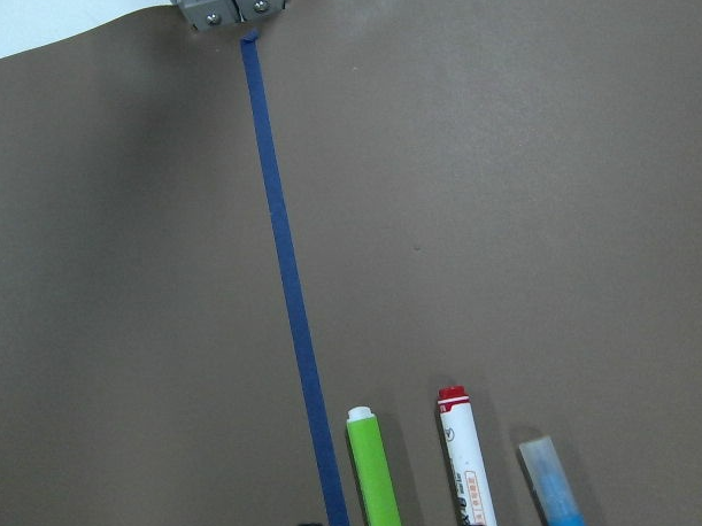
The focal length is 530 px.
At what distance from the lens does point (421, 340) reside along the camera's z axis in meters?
0.285

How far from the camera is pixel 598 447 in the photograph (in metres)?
0.264

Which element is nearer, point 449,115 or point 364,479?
point 364,479

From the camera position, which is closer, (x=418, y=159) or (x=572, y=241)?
(x=572, y=241)

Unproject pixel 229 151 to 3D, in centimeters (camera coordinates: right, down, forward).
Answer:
(-7.4, -6.9, 32.3)

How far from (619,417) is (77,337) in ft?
0.997

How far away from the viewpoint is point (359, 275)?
11.70 inches

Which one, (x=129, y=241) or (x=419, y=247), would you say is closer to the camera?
(x=419, y=247)

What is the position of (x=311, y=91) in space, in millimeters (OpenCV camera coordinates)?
(-24, -105, 322)

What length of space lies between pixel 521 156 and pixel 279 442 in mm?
206

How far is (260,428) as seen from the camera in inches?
11.40

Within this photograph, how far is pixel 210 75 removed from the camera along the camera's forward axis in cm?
33.5

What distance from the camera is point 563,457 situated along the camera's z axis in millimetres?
265

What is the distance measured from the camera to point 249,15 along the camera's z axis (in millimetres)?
337

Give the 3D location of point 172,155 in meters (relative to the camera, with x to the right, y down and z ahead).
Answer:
(-0.111, -0.067, 0.329)

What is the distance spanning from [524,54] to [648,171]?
9.5cm

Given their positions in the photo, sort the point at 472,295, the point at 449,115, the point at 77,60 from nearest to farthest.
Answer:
the point at 472,295 → the point at 449,115 → the point at 77,60

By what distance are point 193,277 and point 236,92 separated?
118 millimetres

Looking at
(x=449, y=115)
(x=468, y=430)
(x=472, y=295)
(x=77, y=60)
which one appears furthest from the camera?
(x=77, y=60)

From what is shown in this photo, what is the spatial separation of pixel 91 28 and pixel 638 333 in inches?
15.16

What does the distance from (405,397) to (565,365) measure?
8.4cm

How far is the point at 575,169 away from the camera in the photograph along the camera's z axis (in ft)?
0.952

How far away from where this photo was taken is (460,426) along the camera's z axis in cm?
26.4
